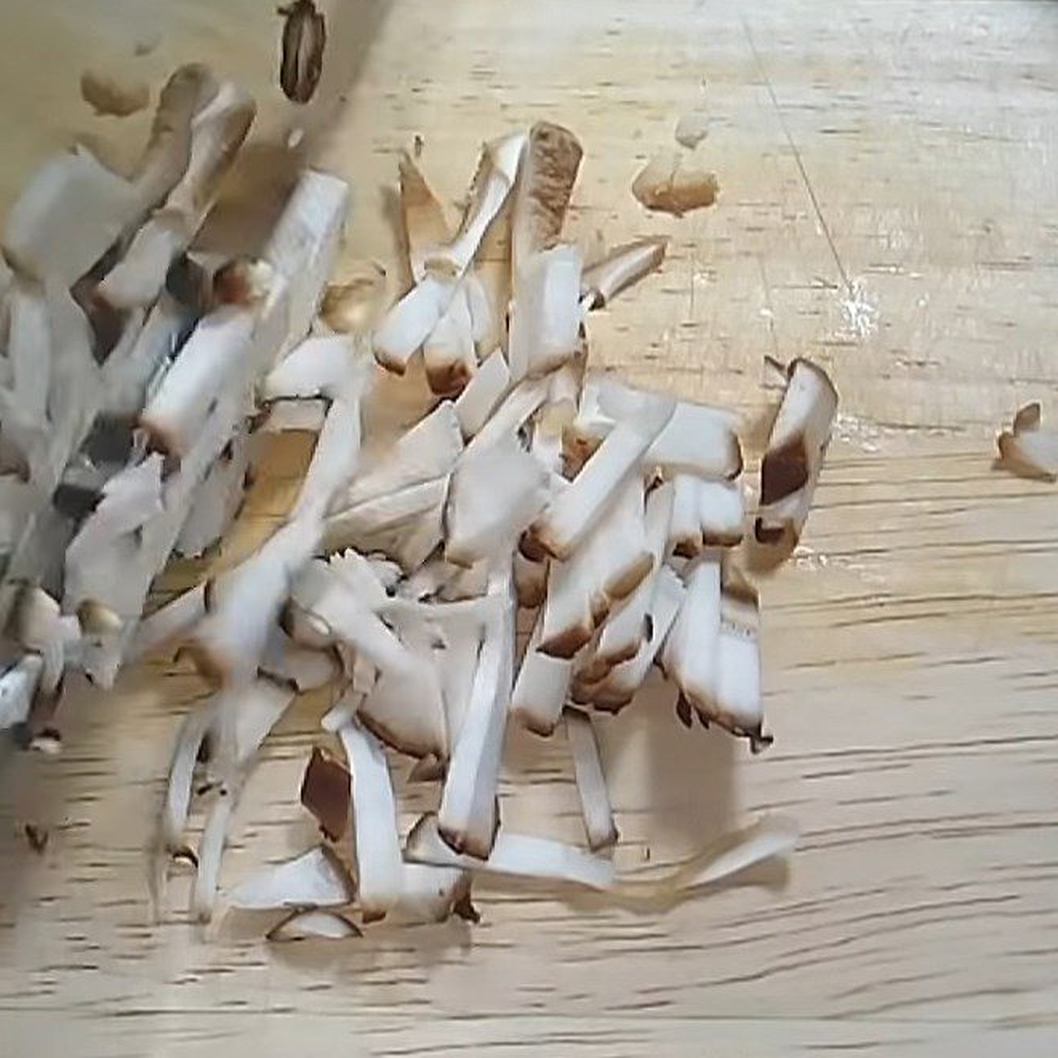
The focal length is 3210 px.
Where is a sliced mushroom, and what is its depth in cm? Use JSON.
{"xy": [480, 737], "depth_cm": 33.8}
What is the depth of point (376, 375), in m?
0.369
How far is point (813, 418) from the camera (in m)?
0.359
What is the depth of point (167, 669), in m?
0.350
